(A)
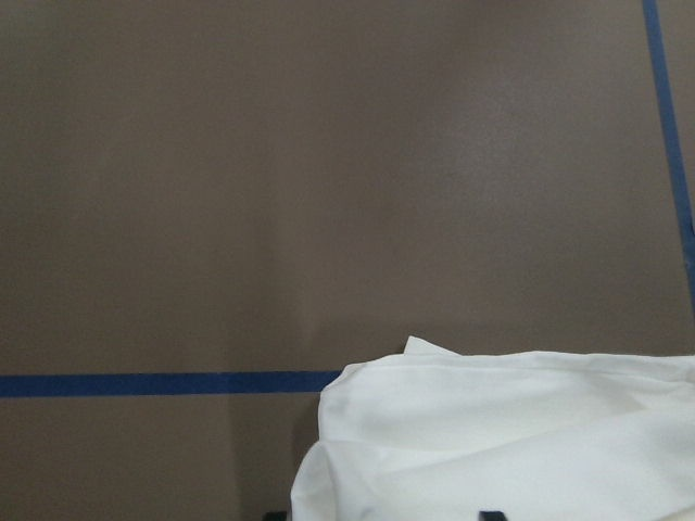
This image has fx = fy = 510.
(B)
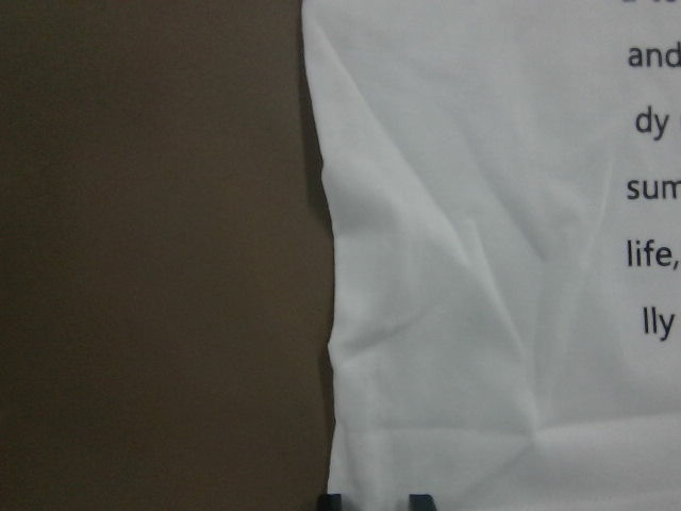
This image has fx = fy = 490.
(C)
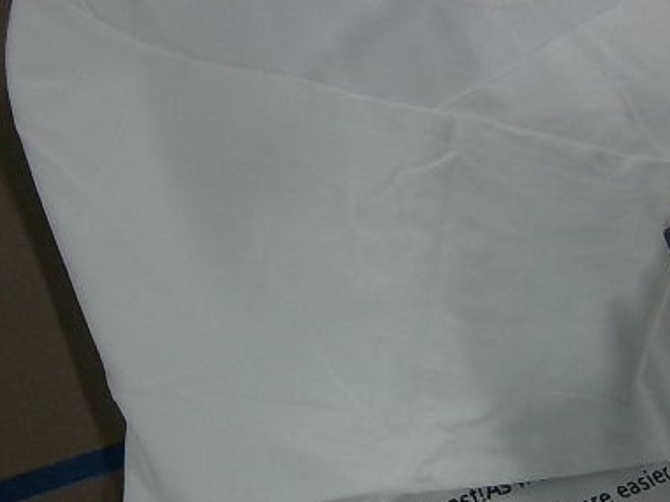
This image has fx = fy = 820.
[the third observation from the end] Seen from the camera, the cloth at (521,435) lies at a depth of 24.2 cm.
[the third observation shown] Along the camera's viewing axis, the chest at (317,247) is 38.0 cm out.
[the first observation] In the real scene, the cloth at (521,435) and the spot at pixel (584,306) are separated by 7.8 cm, point to point.
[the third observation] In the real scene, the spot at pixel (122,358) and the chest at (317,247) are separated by 10.1 cm, point to point.
